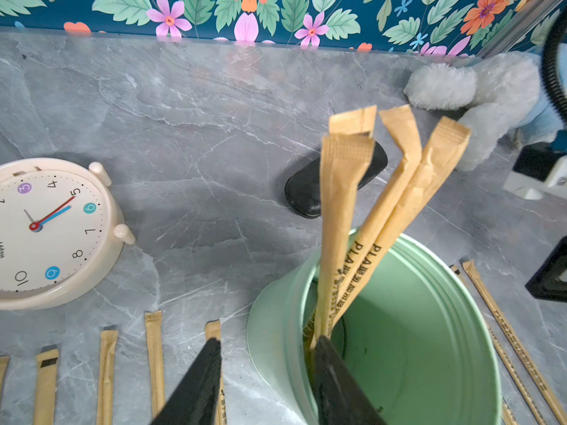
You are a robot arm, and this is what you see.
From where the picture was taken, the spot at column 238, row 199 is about 29 centimetres away.
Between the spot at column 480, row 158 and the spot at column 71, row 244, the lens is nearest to the spot at column 71, row 244.
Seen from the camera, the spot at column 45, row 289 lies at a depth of 18 centimetres.
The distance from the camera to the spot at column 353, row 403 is 6 centimetres.
